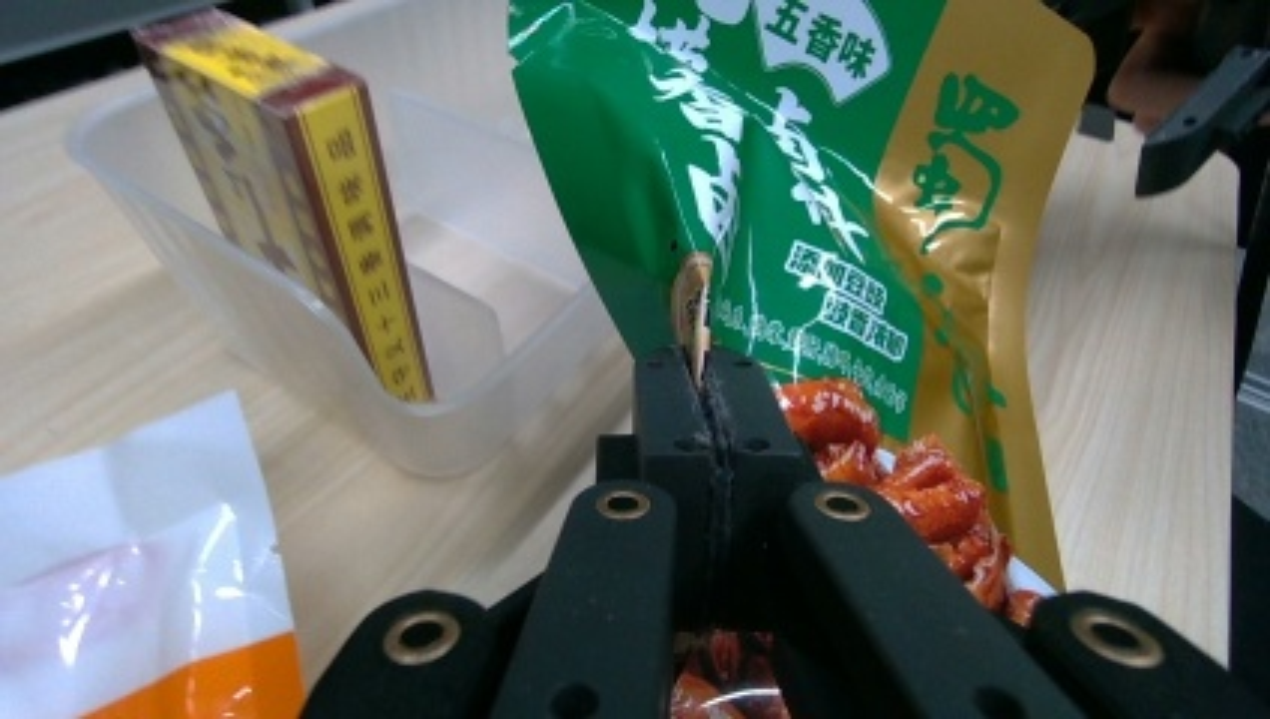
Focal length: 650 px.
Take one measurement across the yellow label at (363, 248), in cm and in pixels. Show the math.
Actual span ~ 1.4 cm
Edge pixels: (341, 255), (393, 241)
Span in pixels = sqrt((393 - 341)**2 + (255 - 241)**2) = 54 px
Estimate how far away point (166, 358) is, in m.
0.25
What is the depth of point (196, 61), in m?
0.15
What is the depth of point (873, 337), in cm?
13.9
